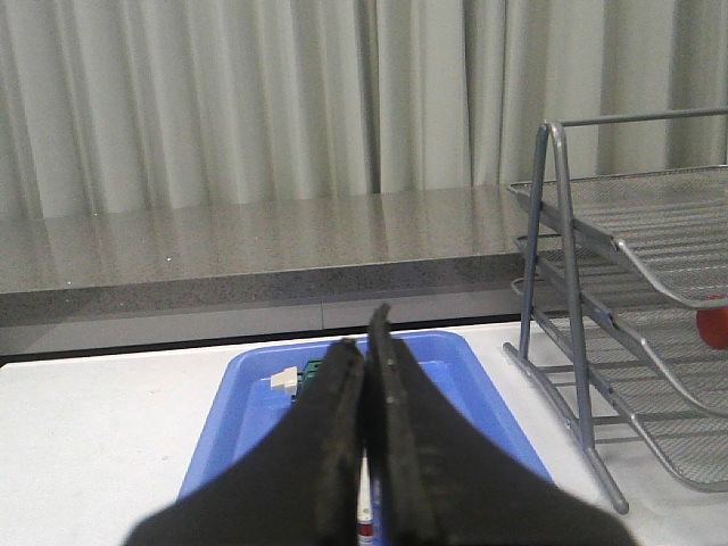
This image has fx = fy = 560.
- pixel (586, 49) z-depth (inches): 49.9
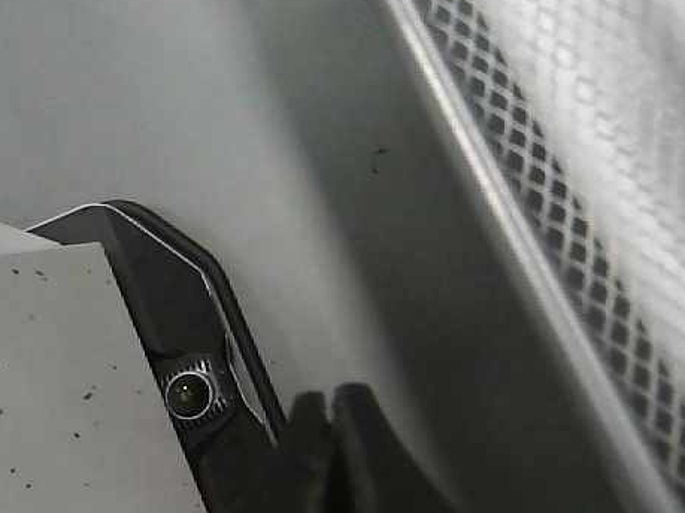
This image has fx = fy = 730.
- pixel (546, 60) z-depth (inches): 8.3
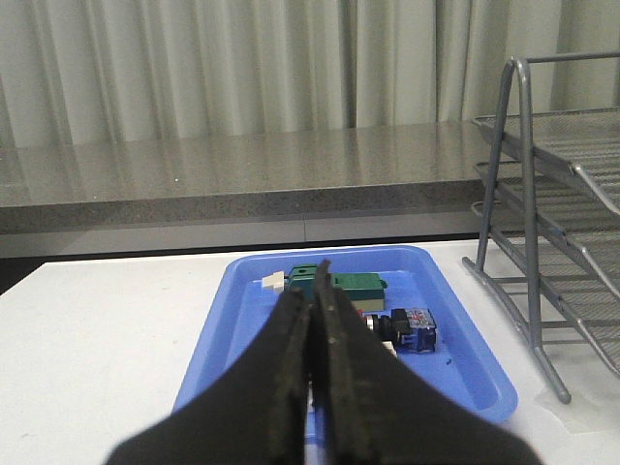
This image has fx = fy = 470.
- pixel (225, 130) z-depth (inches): 53.0
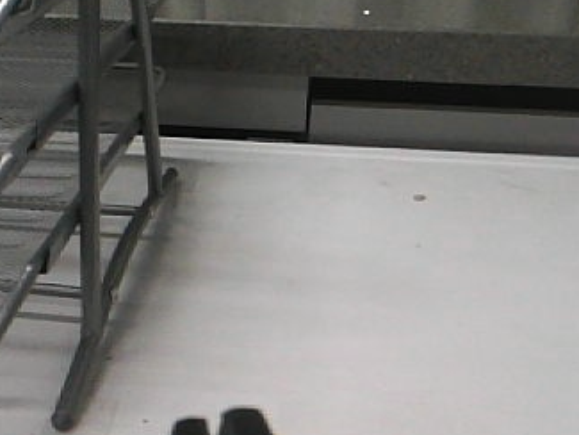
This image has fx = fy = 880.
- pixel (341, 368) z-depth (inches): 17.2
